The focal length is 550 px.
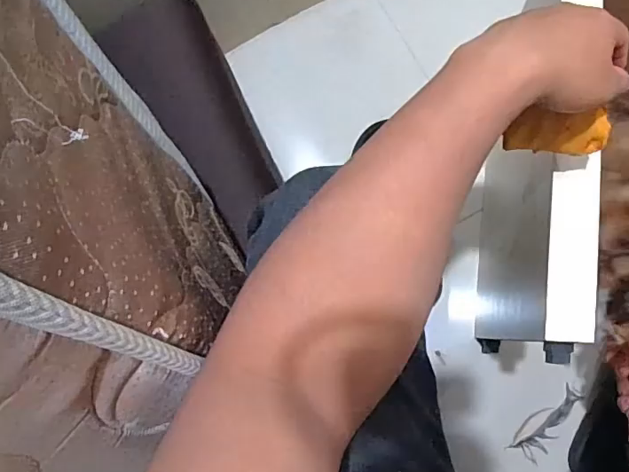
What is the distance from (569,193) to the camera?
1.420ft

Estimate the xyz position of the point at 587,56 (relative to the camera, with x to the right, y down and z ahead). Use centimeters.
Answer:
(15.5, -11.2, 28.7)

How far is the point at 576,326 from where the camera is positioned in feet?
1.361

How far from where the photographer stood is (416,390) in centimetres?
38.0

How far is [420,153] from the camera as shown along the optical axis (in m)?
0.282

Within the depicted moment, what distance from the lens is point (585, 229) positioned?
16.64 inches

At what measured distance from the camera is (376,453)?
0.361 meters

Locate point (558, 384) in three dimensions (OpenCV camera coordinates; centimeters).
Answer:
(37.0, 23.4, 76.5)

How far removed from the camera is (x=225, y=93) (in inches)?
25.66

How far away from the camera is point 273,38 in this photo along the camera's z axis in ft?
3.077

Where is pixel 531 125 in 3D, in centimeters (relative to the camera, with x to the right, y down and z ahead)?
(15.4, -8.3, 37.3)

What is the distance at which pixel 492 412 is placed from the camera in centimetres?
77.9
